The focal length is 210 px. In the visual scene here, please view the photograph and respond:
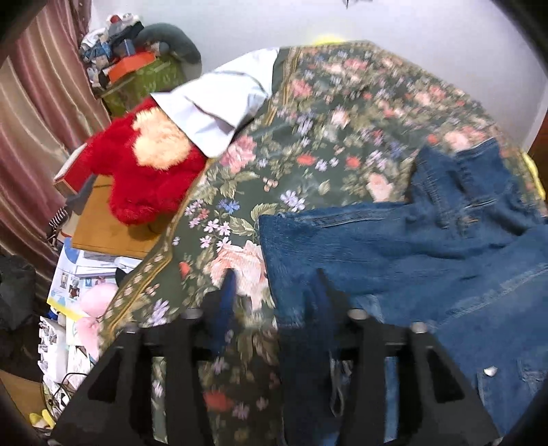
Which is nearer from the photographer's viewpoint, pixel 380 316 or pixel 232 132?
pixel 380 316

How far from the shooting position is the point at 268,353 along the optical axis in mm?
146

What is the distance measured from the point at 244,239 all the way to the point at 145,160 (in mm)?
222

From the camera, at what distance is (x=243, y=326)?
153 millimetres

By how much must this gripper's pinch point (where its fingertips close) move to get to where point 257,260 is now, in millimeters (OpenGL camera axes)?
(-15, -1, -54)

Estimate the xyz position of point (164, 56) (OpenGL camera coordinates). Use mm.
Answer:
(-695, 1033, -882)

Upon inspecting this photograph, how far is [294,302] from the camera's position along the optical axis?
0.514 ft

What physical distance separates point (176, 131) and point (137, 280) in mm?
244

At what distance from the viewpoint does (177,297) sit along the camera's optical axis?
165mm

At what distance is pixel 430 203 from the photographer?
204 millimetres

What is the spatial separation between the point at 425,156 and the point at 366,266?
0.166m

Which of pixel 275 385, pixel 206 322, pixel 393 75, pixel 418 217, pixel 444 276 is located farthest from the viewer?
pixel 393 75

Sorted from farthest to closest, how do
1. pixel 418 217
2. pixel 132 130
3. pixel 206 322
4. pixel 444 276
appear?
pixel 132 130
pixel 418 217
pixel 444 276
pixel 206 322

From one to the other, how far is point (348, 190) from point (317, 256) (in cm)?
10.4

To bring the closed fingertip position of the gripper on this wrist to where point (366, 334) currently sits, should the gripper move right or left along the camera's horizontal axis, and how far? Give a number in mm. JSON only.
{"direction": "right", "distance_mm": 34}

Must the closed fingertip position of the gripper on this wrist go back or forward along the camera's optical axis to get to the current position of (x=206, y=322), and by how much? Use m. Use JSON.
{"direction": "back", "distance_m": 0.055}

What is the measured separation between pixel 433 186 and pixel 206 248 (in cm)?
27.0

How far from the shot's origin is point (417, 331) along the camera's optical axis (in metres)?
0.062

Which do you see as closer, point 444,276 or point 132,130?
point 444,276

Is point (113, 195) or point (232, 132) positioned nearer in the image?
point (113, 195)

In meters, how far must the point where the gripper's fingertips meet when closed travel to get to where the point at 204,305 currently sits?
0.054

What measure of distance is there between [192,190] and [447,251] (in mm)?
319

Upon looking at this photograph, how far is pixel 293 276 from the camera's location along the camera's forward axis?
0.171 m

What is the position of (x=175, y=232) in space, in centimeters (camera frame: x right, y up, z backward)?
(-11.1, -1.3, -21.6)

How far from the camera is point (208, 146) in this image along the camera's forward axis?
1.087 ft

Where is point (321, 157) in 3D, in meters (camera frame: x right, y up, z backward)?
(0.061, 0.083, -0.262)

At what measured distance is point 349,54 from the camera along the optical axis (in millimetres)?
422
